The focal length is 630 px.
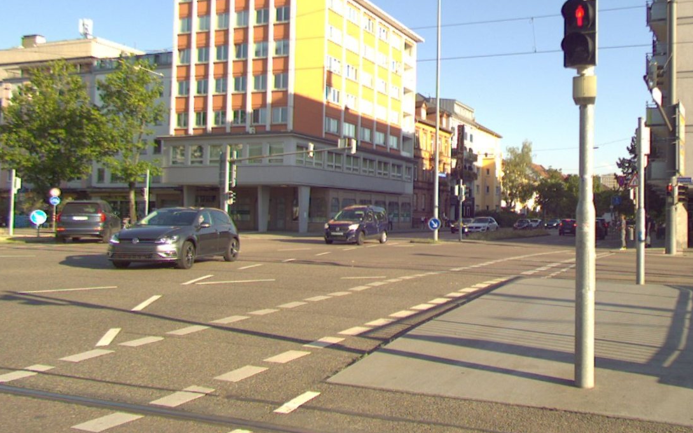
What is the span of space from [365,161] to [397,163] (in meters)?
7.63

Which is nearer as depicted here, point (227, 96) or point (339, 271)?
point (339, 271)

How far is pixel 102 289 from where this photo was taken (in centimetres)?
1253

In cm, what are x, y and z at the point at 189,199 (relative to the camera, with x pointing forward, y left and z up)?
(6155, 1430, 156)

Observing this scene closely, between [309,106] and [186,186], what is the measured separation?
42.3ft

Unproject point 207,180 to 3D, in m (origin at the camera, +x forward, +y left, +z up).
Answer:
(57.07, 11.83, 3.05)

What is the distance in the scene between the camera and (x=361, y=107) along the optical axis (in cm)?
6427

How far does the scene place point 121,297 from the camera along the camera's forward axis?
37.4 feet

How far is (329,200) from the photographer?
194ft

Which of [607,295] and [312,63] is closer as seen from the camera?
[607,295]

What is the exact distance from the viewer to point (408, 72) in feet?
249

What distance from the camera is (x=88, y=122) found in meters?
60.1

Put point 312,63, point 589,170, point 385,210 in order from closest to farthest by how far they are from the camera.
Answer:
point 589,170 → point 312,63 → point 385,210

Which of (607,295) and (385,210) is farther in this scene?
(385,210)

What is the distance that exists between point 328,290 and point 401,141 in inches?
2433

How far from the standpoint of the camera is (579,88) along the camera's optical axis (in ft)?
16.4

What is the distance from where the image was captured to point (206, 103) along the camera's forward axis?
5791 cm

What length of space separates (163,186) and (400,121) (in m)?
27.2

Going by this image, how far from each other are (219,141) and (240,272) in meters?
42.3

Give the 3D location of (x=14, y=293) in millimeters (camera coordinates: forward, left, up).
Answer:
(12023, 5677, -1265)

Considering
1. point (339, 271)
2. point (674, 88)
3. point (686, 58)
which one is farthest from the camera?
point (686, 58)

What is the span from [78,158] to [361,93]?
26.9 m

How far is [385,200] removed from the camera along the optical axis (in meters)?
69.4
